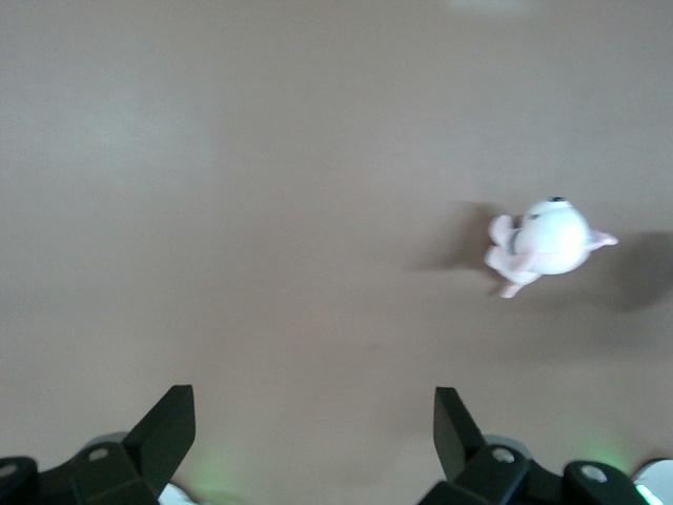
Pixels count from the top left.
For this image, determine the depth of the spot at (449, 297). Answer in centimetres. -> Seen from the camera, the spot at (449, 297) lies at a depth of 74cm.
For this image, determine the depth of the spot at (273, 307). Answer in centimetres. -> Seen from the camera, the spot at (273, 307) lies at a depth of 69cm.
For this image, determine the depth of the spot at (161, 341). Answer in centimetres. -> Seen from the camera, the spot at (161, 341) lies at a depth of 67cm.
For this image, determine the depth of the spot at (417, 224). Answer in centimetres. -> Seen from the camera, the spot at (417, 224) lies at a depth of 70cm.
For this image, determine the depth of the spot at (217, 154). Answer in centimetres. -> Seen from the camera, the spot at (217, 154) lies at a depth of 63cm.
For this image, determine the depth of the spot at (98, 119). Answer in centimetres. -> Seen from the camera, the spot at (98, 119) lies at a depth of 60cm.
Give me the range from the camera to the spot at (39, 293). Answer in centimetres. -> From the viewpoint of this photo, the spot at (39, 293) is 63cm away.
